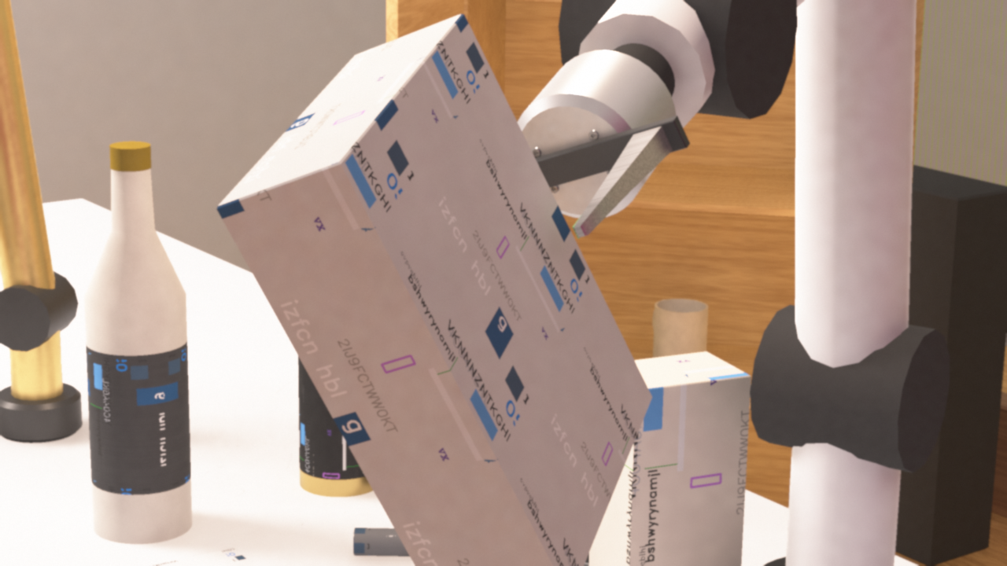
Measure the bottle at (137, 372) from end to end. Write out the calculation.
True size: about 30.6 cm
Edge pixels: (128, 141), (144, 543)
Size in the image = sqrt((144 - 128)^2 + (543 - 141)^2) = 402 px
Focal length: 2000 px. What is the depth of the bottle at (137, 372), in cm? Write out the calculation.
Distance = focal length * true size / size in the image = 2000 * 30.6 / 402 = 152.2 cm
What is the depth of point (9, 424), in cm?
172.8
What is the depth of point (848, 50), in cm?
121.9
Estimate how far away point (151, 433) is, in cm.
149.7
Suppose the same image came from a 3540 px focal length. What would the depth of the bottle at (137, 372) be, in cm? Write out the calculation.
Distance = focal length * true size / size in the image = 3540 * 30.6 / 402 = 269.5 cm
